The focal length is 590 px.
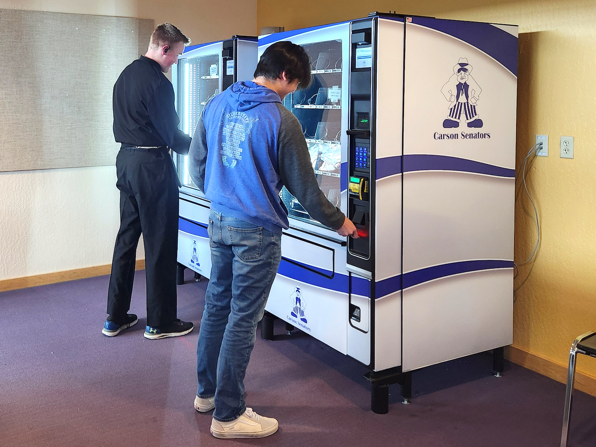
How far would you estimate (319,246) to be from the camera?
109 inches

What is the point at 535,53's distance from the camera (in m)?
2.80

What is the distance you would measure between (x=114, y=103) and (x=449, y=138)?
188cm

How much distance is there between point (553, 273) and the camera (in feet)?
9.33

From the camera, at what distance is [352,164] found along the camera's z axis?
8.18 feet

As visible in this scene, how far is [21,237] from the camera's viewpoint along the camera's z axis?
4.26 metres

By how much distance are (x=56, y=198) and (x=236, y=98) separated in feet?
8.81

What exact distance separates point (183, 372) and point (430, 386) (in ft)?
3.98

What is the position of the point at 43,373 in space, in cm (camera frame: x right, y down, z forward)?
(-126, 74, 291)

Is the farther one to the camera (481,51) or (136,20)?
(136,20)

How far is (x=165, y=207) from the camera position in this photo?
3.26 meters

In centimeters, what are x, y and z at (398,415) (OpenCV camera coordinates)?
(43, 83, 255)

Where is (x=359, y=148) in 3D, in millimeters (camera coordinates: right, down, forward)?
(256, -311, 2449)

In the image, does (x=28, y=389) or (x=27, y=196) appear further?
(x=27, y=196)

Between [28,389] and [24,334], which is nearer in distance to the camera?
[28,389]

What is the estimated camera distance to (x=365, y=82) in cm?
237

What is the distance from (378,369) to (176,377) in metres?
1.01

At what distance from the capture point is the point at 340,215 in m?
2.29

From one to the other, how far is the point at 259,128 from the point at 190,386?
53.7 inches

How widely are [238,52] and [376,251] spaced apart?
1.61 metres

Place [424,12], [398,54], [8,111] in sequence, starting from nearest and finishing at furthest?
1. [398,54]
2. [424,12]
3. [8,111]

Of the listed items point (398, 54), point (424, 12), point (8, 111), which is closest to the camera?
point (398, 54)

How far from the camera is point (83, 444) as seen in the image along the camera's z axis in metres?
2.29
